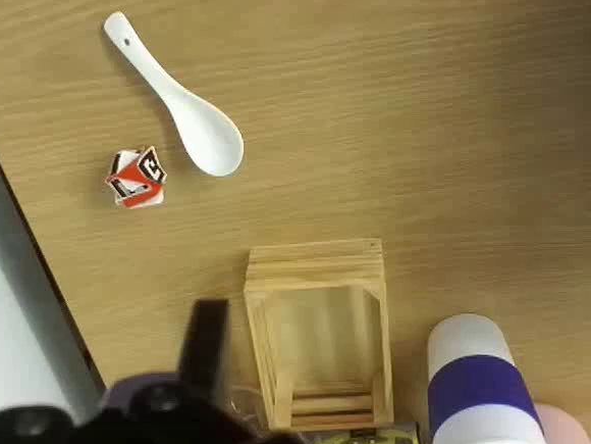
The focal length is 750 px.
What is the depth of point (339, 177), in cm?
59.8
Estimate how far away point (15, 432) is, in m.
0.10
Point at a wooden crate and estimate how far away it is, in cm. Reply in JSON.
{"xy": [313, 286], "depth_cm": 59.4}
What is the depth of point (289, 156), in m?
0.59
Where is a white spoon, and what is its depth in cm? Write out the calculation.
Position in the image: (209, 133)
Edge pixels: (111, 14), (234, 169)
Size in the image = √((234 - 111)² + (169 - 14)²) = 198 px
True size ≈ 14.2 cm
Distance = focal length × true size / size in the image = 750 × 14.2 / 198 = 53.8 cm
